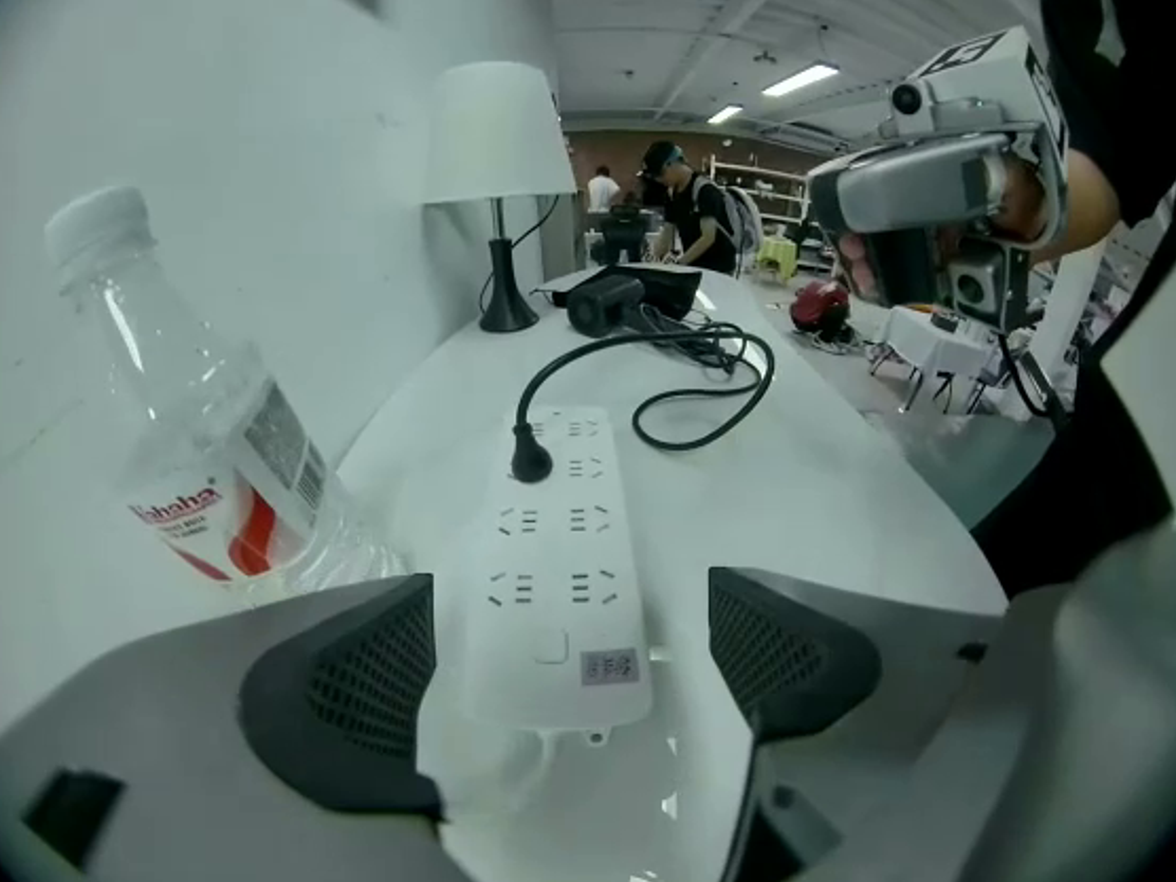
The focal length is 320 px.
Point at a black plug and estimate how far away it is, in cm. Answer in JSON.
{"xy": [531, 462], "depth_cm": 20.6}
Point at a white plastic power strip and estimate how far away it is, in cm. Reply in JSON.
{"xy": [557, 650], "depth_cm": 13.3}
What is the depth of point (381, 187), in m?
0.284
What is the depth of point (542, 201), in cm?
106.9
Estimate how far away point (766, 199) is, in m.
3.600
